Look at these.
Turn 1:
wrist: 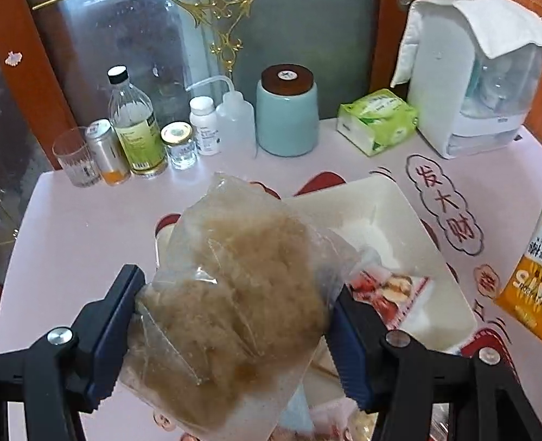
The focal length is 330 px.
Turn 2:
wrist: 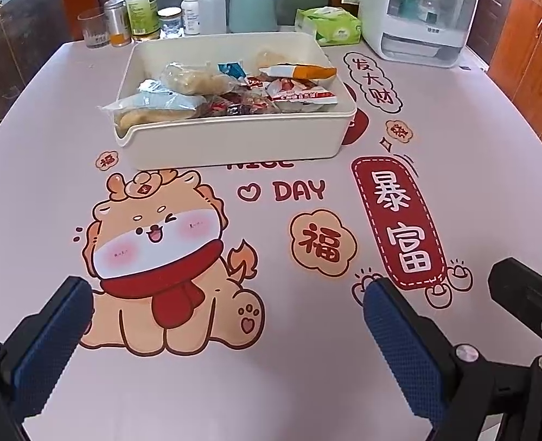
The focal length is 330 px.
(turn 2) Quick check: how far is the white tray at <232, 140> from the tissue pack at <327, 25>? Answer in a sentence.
The Euclidean distance from the white tray at <232, 140> to the tissue pack at <327, 25> measures 434 millimeters.
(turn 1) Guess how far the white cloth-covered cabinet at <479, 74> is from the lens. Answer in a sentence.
The white cloth-covered cabinet at <479, 74> lies at roughly 444 millimeters from the camera.
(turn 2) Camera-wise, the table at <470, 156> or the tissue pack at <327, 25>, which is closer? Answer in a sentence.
Between the table at <470, 156> and the tissue pack at <327, 25>, the lens is nearest to the table.
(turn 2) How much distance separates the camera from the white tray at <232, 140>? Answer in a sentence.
From the lens, the white tray at <232, 140> is about 406 millimeters away.
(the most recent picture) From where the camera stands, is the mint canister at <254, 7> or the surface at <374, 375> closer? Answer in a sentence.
From the camera's viewpoint, the closer of the mint canister at <254, 7> and the surface at <374, 375> is the surface at <374, 375>.
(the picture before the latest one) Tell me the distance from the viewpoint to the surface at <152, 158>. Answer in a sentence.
The surface at <152, 158> appears at a camera distance of 529 millimeters.
